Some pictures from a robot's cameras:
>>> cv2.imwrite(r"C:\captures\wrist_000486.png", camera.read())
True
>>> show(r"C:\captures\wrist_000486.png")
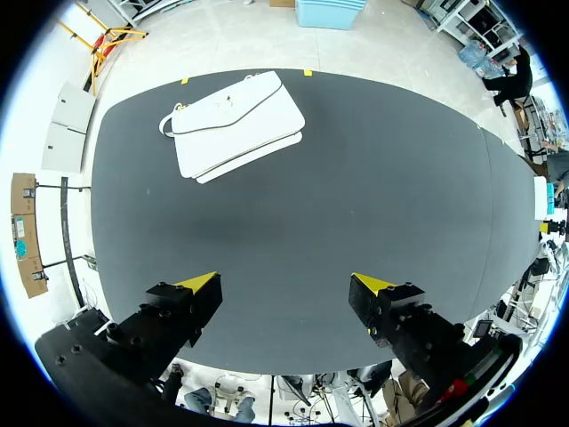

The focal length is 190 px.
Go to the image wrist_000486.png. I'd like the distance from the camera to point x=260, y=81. 25.1 centimetres
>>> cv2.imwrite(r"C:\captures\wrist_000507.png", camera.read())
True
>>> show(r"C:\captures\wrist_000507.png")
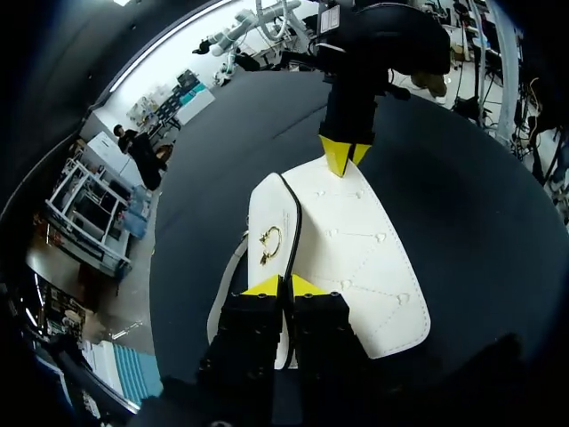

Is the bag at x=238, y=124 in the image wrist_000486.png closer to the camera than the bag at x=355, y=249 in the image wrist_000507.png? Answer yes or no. no
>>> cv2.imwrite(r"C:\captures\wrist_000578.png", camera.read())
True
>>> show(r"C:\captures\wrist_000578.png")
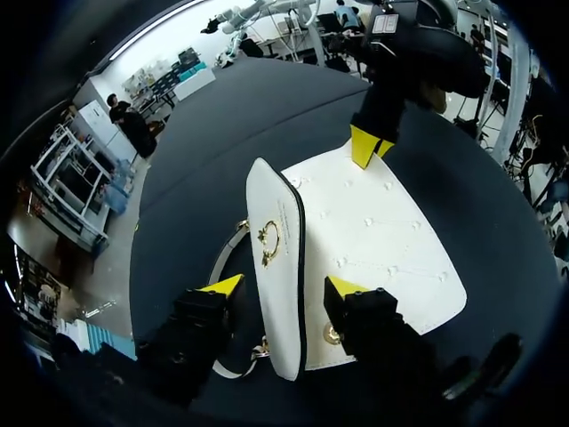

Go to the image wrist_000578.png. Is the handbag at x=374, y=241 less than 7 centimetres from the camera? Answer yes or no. no
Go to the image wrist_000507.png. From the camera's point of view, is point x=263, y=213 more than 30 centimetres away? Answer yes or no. no
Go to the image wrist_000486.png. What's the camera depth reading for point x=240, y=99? 24.9 centimetres
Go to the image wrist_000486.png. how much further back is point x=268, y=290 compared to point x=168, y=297 26.4 centimetres
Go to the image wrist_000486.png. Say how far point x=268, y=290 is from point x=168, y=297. 28.6 centimetres
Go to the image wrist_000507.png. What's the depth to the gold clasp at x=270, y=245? 16.6 centimetres
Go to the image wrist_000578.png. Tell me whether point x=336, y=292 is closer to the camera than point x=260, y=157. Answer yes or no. yes
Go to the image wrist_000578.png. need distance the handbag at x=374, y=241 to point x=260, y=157 24.6 centimetres
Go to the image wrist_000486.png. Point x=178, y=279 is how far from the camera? 32.7 centimetres
